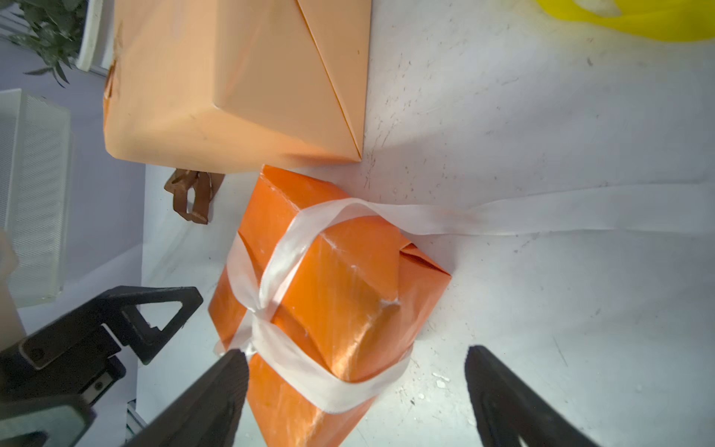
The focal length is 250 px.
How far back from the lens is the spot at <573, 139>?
Approximately 13.9cm.

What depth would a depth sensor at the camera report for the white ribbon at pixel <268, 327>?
Approximately 14.4cm.

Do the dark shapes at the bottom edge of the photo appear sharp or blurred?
The dark shapes at the bottom edge appear blurred.

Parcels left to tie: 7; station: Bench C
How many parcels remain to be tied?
7 parcels

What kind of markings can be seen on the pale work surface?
The pale surface bears small scratches and specks.

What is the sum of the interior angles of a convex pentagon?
The interior angles of a convex pentagon sum to 540 degrees.

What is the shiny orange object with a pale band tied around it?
It is a wrapped package.

